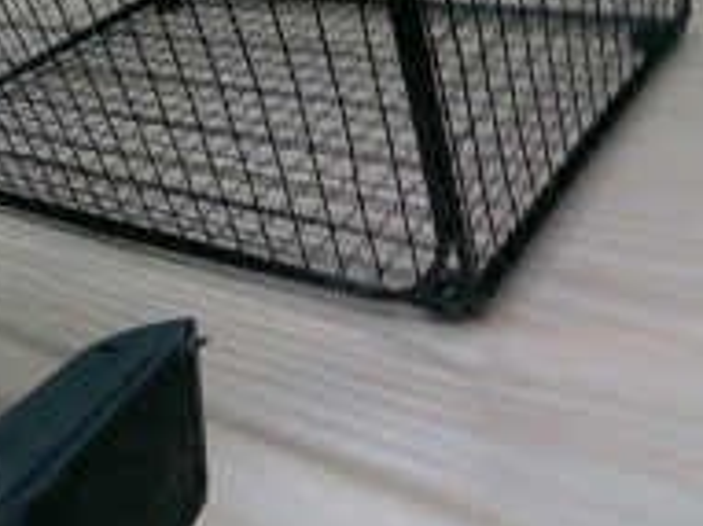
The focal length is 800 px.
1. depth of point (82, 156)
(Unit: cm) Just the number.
36.4
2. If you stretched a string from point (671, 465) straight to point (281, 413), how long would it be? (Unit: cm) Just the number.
10.1
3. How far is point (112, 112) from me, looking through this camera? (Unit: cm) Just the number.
39.7
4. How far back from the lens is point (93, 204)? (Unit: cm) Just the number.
33.0
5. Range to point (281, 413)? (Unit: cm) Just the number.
21.6
